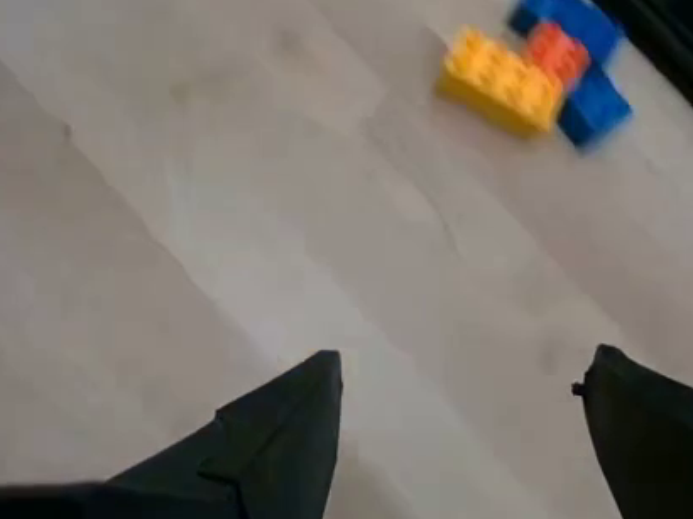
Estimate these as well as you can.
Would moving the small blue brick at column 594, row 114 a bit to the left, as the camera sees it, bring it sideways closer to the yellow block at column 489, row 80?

yes

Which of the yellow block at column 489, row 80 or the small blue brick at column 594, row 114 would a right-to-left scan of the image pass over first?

the small blue brick

